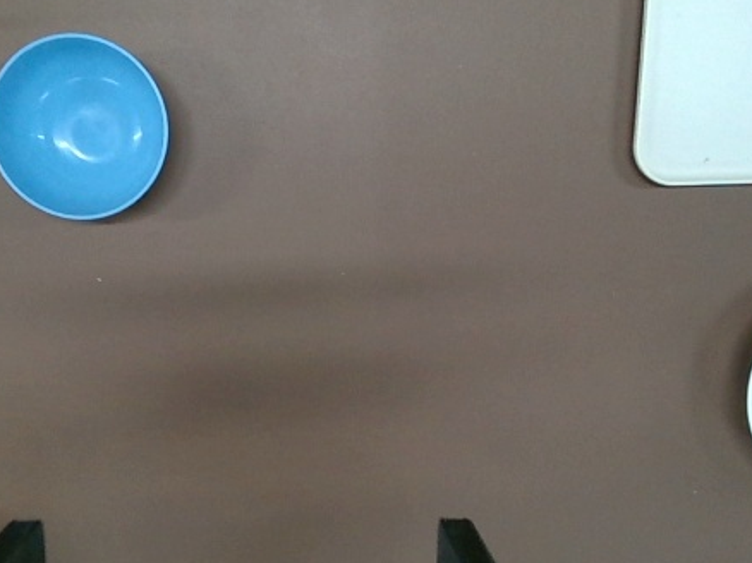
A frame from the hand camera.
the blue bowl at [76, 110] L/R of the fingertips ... left
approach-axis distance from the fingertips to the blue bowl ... 0.369m
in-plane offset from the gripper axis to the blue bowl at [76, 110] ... left by 0.154m, up by 0.164m
